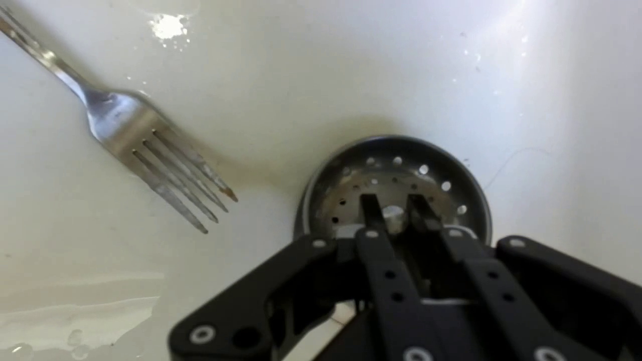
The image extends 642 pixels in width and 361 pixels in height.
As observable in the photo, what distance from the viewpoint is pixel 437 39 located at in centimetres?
21.6

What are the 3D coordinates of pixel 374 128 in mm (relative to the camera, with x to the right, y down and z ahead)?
(29, -30, 208)

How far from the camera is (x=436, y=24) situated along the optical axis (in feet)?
0.71

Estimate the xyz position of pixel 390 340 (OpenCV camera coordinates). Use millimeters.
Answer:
(13, 31, 72)

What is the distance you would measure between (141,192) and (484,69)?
206mm

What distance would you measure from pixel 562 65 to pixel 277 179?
0.20 meters

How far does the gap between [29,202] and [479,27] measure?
0.827 ft

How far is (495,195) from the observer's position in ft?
0.77

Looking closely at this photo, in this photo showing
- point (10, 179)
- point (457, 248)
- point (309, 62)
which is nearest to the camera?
point (457, 248)

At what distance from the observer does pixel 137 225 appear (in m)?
0.17

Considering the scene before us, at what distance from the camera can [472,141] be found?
0.747 feet

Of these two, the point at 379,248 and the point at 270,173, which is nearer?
the point at 379,248

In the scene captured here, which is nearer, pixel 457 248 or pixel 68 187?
pixel 457 248

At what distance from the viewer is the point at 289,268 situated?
106mm

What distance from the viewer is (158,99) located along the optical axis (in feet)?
0.57

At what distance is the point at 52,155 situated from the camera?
0.16m

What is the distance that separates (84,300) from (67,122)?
0.08m

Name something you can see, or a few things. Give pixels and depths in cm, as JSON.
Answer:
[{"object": "round metal strainer basket", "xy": [391, 183], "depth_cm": 18.6}, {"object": "fork", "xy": [116, 116], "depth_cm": 16.4}]
